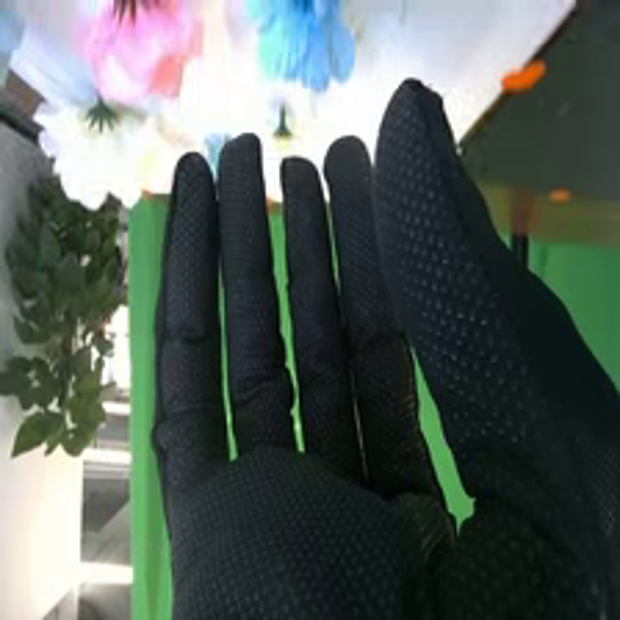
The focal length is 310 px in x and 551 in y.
Operator: the depth at point (139, 330)? Answer in centimeters.
Robot: 128
Operator: Determine whether point (81, 366) or point (137, 577) is closer to the camera.
Robot: point (137, 577)
Operator: From the camera's viewpoint, is point (369, 56) closer in than point (15, 358)?
Robot: Yes
Operator: Does point (53, 319) lie beyond 120 cm of the camera?
Robot: Yes
Operator: What's the distance from my viewpoint to point (17, 466)? Answer in centimeters.
Robot: 243
Operator: dist point (17, 466) to point (137, 577)? Answer in centimeters.
Robot: 198
